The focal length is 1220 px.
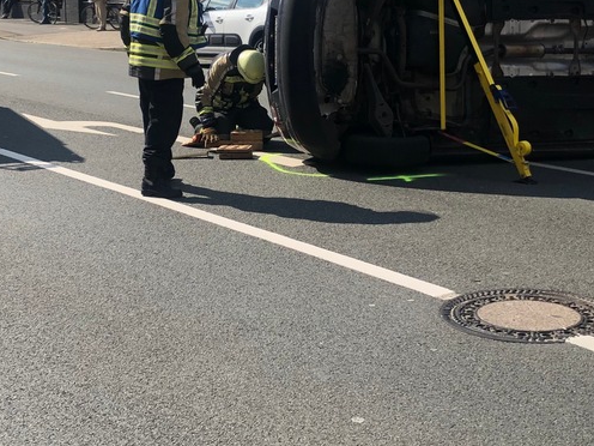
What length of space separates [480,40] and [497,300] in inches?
150

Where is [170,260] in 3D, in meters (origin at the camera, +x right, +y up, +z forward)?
(-0.71, -0.21, 6.88)

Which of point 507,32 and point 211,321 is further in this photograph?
point 507,32

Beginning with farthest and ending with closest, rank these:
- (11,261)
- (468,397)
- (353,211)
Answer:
1. (353,211)
2. (11,261)
3. (468,397)

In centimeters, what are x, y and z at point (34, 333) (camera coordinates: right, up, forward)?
(-120, -50, 559)

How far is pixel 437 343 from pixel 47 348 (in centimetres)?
171

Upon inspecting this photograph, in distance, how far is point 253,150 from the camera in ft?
35.0

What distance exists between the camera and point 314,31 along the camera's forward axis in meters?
8.94

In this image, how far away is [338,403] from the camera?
4734 millimetres

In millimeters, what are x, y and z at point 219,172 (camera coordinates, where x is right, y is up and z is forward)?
(-622, 411, 9787)

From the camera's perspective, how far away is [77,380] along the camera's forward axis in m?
4.99

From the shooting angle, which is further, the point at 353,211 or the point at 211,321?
the point at 353,211

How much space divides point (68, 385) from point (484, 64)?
5.08 metres

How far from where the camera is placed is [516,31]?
31.3ft

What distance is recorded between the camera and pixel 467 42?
367 inches

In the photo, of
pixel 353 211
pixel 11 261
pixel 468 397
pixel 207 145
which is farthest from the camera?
pixel 207 145

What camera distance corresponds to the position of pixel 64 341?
5485 mm

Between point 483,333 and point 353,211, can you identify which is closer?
point 483,333

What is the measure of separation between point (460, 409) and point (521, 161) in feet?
15.4

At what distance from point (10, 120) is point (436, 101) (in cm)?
552

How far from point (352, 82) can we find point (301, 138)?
1.95 ft

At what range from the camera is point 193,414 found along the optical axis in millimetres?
4636

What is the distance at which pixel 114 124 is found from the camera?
12874 mm
